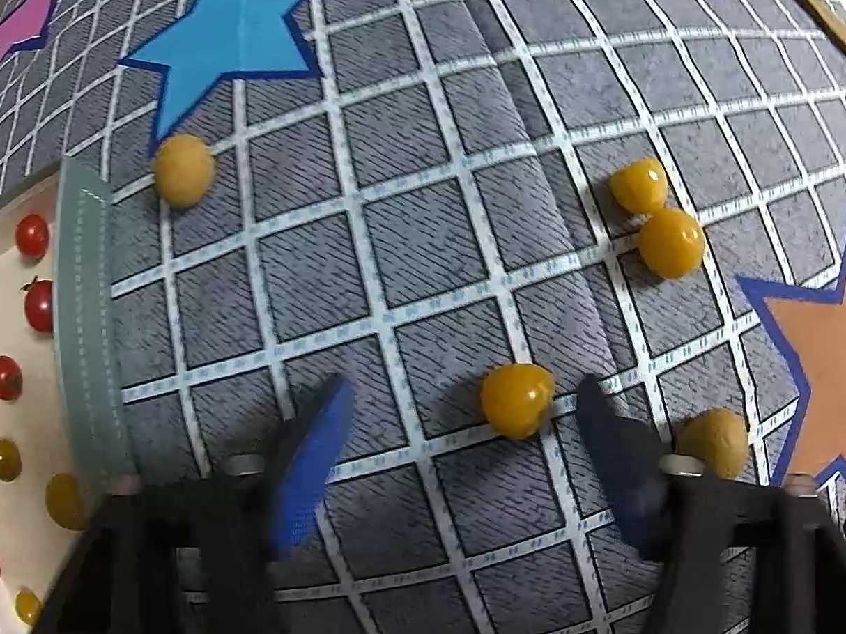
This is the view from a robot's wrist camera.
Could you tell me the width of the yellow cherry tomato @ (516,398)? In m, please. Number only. 0.021
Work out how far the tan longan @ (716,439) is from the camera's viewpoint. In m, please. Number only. 0.107
